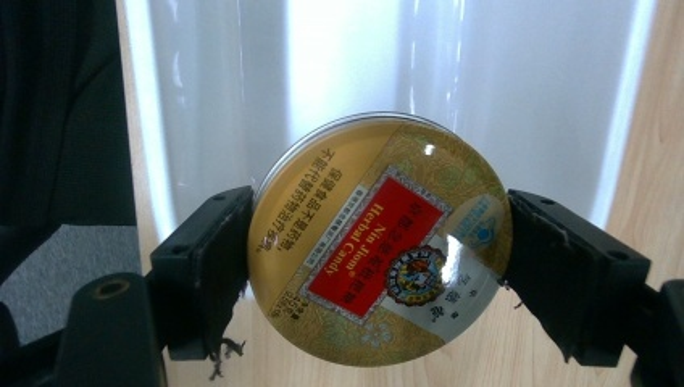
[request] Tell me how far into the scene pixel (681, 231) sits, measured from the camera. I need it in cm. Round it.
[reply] roughly 31 cm
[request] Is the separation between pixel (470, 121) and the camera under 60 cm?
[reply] yep
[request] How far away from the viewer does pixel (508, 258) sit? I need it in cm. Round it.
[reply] roughly 9 cm
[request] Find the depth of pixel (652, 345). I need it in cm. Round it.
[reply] roughly 7 cm
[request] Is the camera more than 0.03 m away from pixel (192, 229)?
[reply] yep
